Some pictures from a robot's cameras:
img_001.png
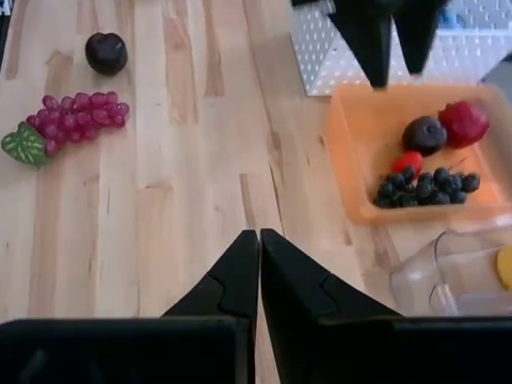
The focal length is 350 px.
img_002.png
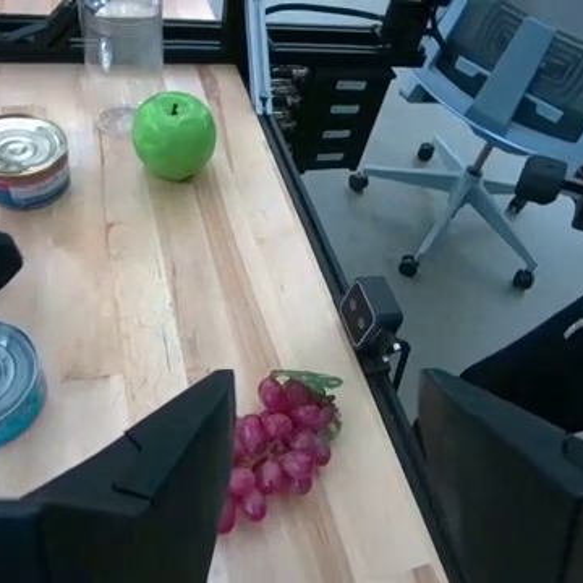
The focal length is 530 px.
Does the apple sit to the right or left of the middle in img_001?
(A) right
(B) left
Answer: (A) right
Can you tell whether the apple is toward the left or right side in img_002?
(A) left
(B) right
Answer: (A) left
